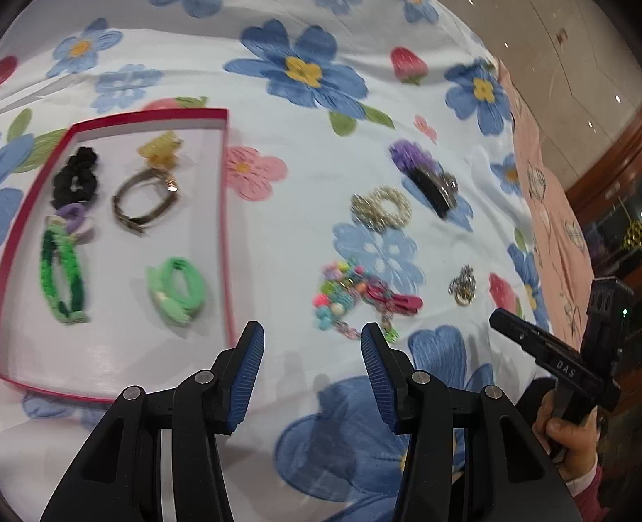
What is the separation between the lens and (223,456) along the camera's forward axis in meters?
0.098

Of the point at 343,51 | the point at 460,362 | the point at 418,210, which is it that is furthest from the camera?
the point at 343,51

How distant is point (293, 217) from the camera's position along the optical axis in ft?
0.771

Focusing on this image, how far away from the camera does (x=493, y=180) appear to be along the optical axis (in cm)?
52.9

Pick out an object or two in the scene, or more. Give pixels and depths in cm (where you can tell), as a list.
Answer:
- red-rimmed tray (220, 207): 20.8 cm
- black scrunchie (75, 180)
- ring (463, 286)
- light green hair tie (179, 289)
- colourful bead bracelet (345, 295)
- pearl bracelet (380, 208)

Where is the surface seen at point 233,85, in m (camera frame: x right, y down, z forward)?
(-0.124, -0.256, 0.292)

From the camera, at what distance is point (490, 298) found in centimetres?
30.3

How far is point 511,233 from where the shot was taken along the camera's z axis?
49.5cm

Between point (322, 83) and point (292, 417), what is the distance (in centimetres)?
50.7

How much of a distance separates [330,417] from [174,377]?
0.101 metres

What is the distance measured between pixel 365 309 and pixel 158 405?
0.584ft

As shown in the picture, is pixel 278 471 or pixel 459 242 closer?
pixel 278 471

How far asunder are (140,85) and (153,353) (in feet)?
1.181

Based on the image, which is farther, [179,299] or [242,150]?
[242,150]

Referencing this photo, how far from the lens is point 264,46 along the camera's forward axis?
0.341 meters

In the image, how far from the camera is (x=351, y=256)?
239 mm

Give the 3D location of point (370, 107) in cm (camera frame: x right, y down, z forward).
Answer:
(10.1, -30.3, 43.4)

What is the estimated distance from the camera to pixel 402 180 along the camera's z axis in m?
0.351
